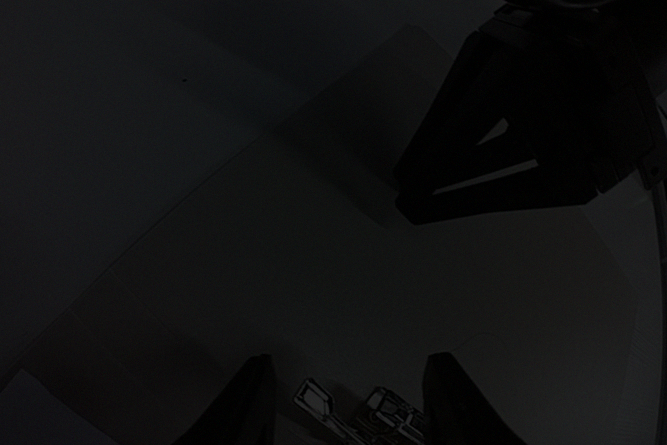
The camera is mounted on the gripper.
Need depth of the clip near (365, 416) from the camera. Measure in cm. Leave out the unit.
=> 12.9
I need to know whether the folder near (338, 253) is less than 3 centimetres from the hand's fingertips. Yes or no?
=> No.
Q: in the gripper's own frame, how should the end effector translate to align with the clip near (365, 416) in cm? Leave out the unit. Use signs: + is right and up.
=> (0.7, -5.1)
